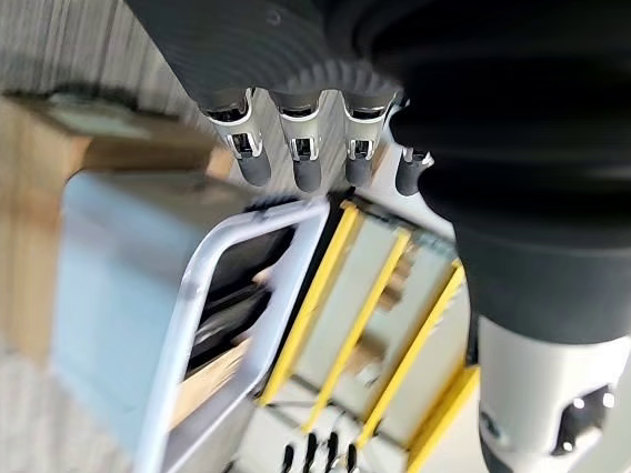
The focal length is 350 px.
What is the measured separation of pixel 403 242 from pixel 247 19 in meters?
1.430

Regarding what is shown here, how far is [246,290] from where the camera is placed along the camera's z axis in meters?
0.600

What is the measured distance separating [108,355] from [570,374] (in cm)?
57.9

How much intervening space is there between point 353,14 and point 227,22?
0.028m

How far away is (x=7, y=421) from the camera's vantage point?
747mm

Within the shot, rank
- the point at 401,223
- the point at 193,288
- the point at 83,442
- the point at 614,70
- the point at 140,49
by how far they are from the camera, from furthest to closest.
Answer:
the point at 401,223 → the point at 83,442 → the point at 140,49 → the point at 193,288 → the point at 614,70

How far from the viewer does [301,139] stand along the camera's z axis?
16.4 centimetres

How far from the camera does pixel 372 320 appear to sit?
1.718 m

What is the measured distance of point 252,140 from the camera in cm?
15.3

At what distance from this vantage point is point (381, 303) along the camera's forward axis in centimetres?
160.2

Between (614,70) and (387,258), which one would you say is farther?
(387,258)

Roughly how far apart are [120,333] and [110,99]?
1.334 feet

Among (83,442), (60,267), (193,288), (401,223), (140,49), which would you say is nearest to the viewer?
(193,288)

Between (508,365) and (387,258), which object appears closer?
(508,365)

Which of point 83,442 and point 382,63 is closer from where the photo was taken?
point 382,63

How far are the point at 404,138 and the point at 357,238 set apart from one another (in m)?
1.581

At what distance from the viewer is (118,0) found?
0.574 m

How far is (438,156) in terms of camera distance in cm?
6.5

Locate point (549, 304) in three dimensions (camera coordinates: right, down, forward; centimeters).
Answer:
(4.0, 1.2, 5.7)

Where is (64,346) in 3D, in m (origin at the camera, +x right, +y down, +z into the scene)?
(-0.391, 0.174, 0.549)

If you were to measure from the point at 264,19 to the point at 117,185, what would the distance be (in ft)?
1.567

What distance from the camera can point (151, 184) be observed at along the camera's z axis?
520 millimetres

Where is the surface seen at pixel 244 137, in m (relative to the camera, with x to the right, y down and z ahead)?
(-0.029, -0.041, 0.148)
